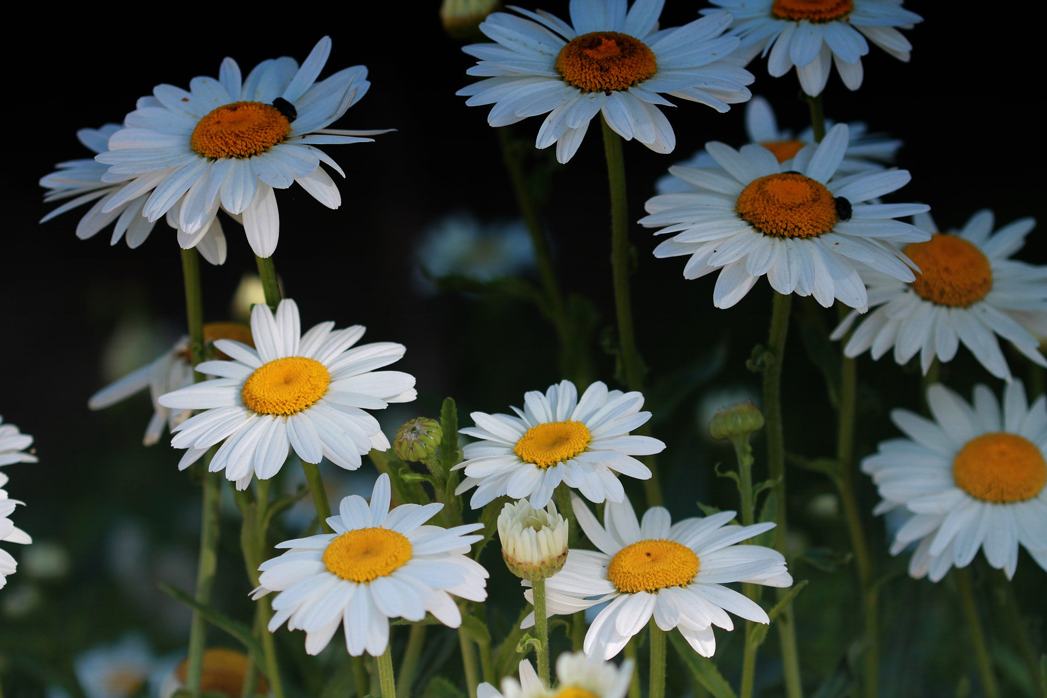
Prompt: What distance is there between the orange pollen disc located at (605, 62) and the flower stem located at (622, 291)?
Response: approx. 6.1 centimetres

Prompt: What distance is the orange pollen disc located at (605, 62) from the camera at?
Response: approx. 33.3 centimetres

Prompt: How far is pixel (976, 307) from me, looking through this camera?
Response: approx. 36.9 centimetres

Prompt: Depth reading at the green leaf located at (222, 624)?
Response: approx. 34.4 centimetres

